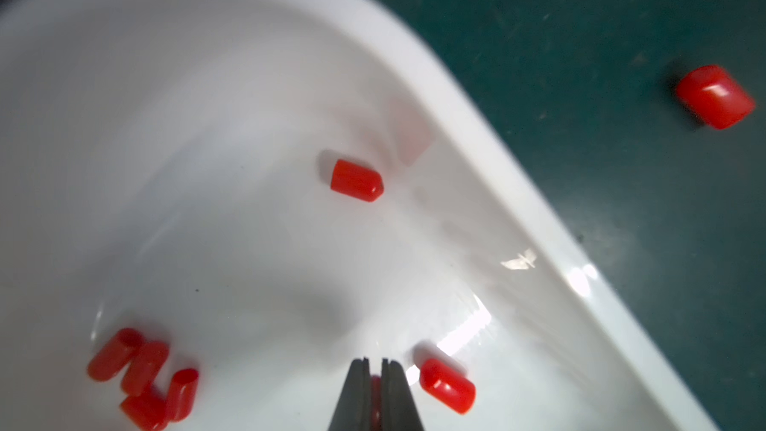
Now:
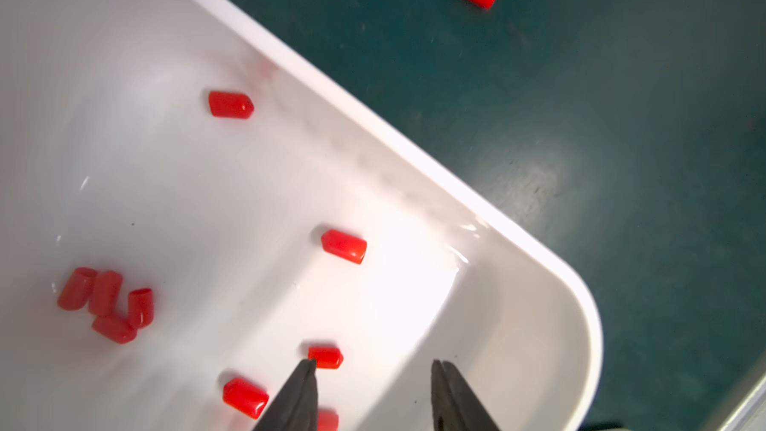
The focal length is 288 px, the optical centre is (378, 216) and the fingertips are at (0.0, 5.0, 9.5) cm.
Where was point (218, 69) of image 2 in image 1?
[351, 131]
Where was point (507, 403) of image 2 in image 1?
out of view
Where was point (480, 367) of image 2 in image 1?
out of view
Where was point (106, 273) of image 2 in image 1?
[153, 343]
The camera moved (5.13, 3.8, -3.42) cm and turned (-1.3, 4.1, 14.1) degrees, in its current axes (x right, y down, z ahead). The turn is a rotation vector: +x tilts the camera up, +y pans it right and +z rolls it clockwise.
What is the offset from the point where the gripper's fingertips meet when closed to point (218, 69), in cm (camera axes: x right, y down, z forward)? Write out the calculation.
Match in image 1: (351, 131)
Lens distortion: small
Corrected for the turn = (351, 131) rotated by (1.3, -4.1, -14.1) degrees = (309, 135)
Parallax in x = 309 − 218 = 91 px
Pixels from centre = 309 − 378 = -69 px
Depth = (focal length × move right − pixels from centre × move ahead) ÷ parallax = (288 × 5.13 − (-69) × (-3.42)) ÷ 91 = (1477.44 − 235.98) ÷ 91 = 1241.46 ÷ 91 = 13.6 cm
Right of the camera ≈ -7.6 cm
Down from the camera ≈ -6.5 cm
From the fingertips = (right, down, depth) − fingertips = (-7.6, -6.5, 13.6) − (0.0, 5.0, 9.5) = (-7.6, -11.5, 4.1) cm
Between the fingers? no
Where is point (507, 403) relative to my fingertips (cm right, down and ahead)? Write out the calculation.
Match in image 1: out of view, so can't triangulate
Depth by eye ≈ 15.7 cm
Right of the camera ≈ 7.1 cm
Down from the camera ≈ 9.5 cm
From the fingertips = (right, down, depth) − fingertips = (7.1, 9.5, 15.7) − (0.0, 5.0, 9.5) = (7.1, 4.5, 6.2) cm
Between the fingers? no
